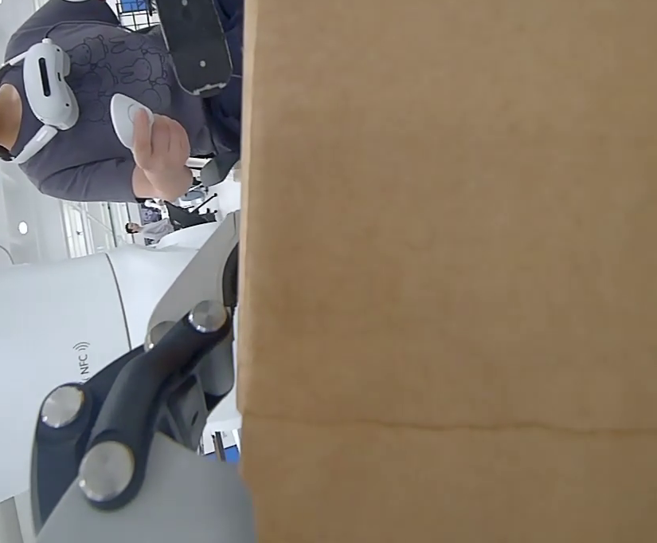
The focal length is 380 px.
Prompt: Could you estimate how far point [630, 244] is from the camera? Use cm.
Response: I'd say 5.9 cm.

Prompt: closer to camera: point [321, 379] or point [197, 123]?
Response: Should be point [321, 379].

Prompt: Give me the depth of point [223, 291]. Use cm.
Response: Estimated at 9.0 cm.

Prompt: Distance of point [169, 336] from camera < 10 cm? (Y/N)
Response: Y

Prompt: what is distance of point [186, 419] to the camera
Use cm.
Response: About 7.6 cm from the camera.

